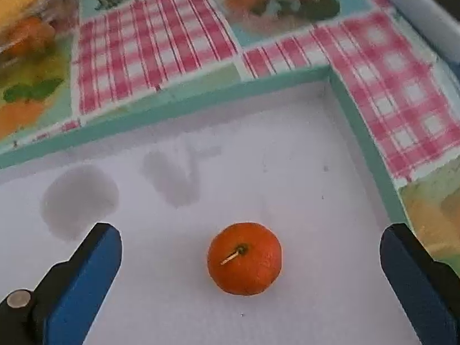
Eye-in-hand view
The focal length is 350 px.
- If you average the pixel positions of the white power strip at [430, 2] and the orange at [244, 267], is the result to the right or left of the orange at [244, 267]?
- right
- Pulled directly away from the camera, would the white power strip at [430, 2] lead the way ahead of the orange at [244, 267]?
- yes
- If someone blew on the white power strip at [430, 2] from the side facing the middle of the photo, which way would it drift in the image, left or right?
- right
